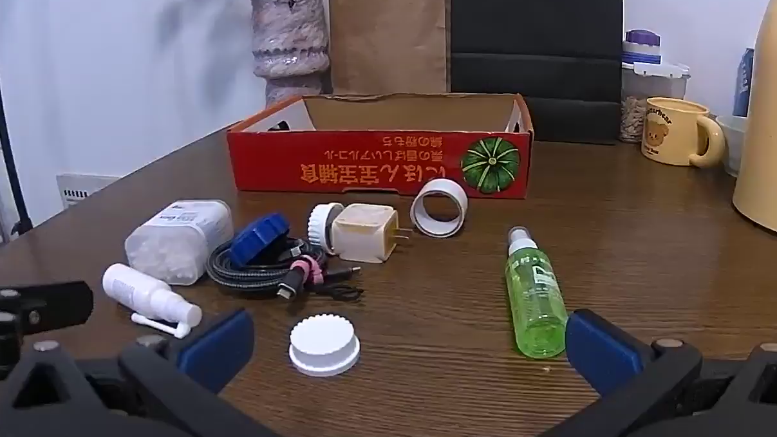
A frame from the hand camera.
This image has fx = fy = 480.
the white lid @ column 322, row 342 width (metres): 0.04
the brown bag or the red cardboard box nearer camera: red cardboard box
closest between the white lid @ column 322, row 342 and the tape roll @ column 426, row 223: white lid
